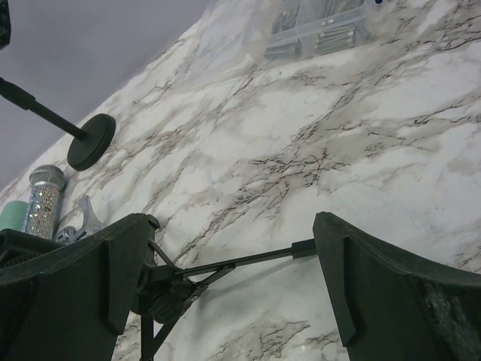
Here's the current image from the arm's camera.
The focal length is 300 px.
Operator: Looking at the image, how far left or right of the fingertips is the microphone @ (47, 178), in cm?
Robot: left: 30.4
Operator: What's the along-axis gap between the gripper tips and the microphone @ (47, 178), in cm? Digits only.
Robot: 22.7
